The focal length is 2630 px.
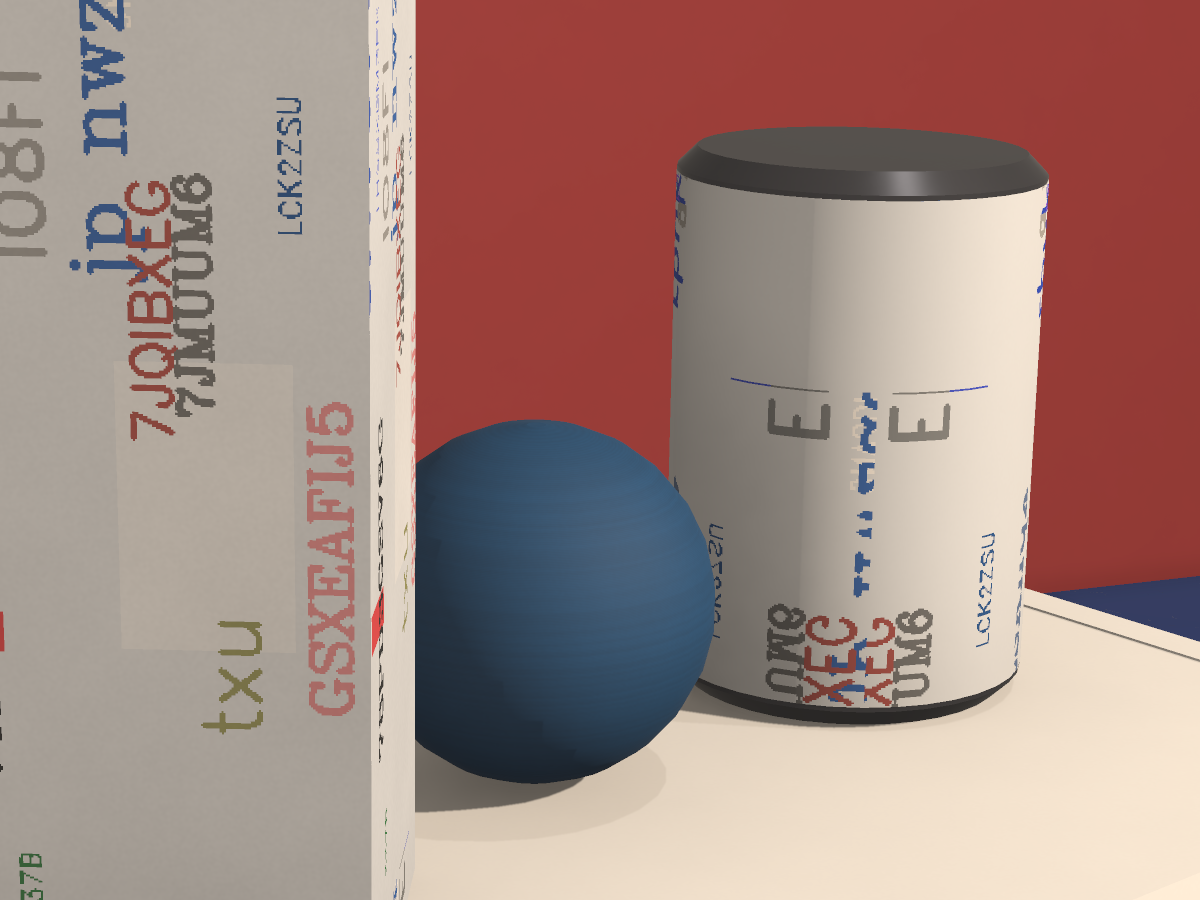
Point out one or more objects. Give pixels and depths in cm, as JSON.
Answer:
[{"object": "ball", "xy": [552, 601], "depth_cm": 45.0}]

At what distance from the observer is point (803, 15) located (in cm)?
314.9

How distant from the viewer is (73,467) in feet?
1.184

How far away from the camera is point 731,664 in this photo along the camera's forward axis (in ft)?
1.713

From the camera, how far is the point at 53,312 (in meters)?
0.356

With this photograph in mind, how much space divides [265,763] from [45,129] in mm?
93

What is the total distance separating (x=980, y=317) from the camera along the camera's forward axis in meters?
0.502

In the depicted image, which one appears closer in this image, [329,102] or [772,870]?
[329,102]

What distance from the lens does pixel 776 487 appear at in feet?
1.666

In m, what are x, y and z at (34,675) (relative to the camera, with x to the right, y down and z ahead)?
(-0.079, 0.032, 0.368)

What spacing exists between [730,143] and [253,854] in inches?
8.19

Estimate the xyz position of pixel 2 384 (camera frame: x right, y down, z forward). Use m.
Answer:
(-0.082, -0.009, 0.358)

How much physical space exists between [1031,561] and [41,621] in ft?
10.374

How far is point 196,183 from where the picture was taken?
35.1 centimetres

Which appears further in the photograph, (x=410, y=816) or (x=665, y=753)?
(x=665, y=753)

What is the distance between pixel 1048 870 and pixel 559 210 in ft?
8.742

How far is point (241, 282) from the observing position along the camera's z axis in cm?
35.4

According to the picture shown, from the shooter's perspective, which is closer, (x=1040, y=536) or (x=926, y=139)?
(x=926, y=139)
